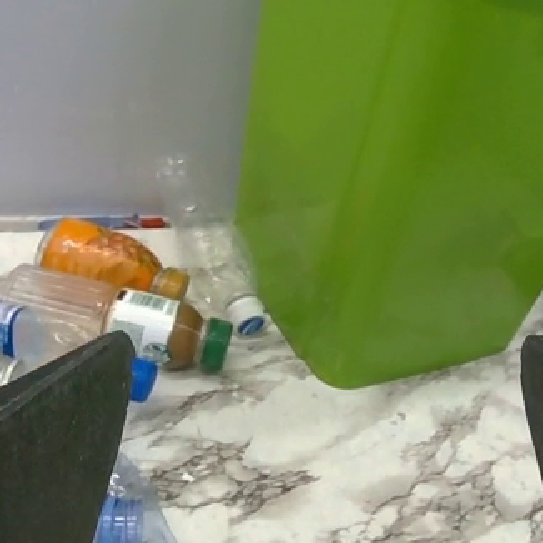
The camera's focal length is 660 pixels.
Q: Tell me if the bottle at pixel (77, 247) is wider than 0.09 m. Write 1 for yes and 0 for no.
A: 0
Q: Before I go further, how long is the bottle at pixel (77, 247)?
A: 0.118 m
Q: Given the bottle at pixel (77, 247) and the bin at pixel (473, 39), return the one closer to the camera.
A: the bin
